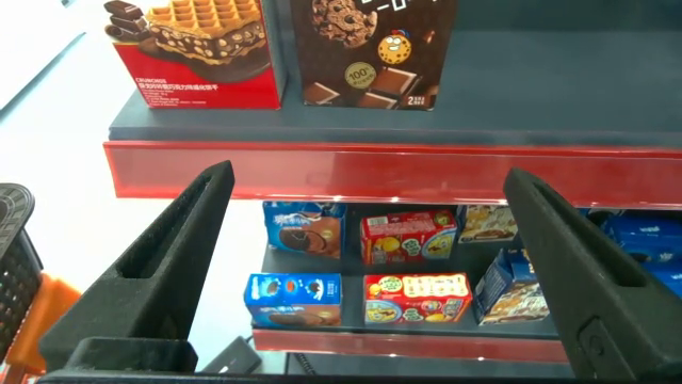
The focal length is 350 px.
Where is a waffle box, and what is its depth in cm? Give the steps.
Position in the image: (197, 47)
Edges: (118, 54), (280, 54)
Span in the image = 280 - 118 = 162 px
True span ≈ 10.1 cm
Depth = focal length × true span / span in the image = 350 × 10.1 / 162 = 21.8 cm
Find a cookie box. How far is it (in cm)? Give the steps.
Position in the image: (290, 299)
Edges: (245, 300), (340, 300)
Span in the image = 340 - 245 = 95 px
True span ≈ 12.8 cm
Depth = focal length × true span / span in the image = 350 × 12.8 / 95 = 47.2 cm
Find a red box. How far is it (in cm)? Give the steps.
Position in the image: (406, 298)
Edges: (364, 299), (471, 297)
Span in the image = √((471 - 364)² + (299 - 297)²) = 107 px
True span ≈ 14.3 cm
Depth = focal length × true span / span in the image = 350 × 14.3 / 107 = 46.8 cm
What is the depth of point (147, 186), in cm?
24.0
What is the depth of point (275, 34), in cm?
21.8
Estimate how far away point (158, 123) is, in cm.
23.2
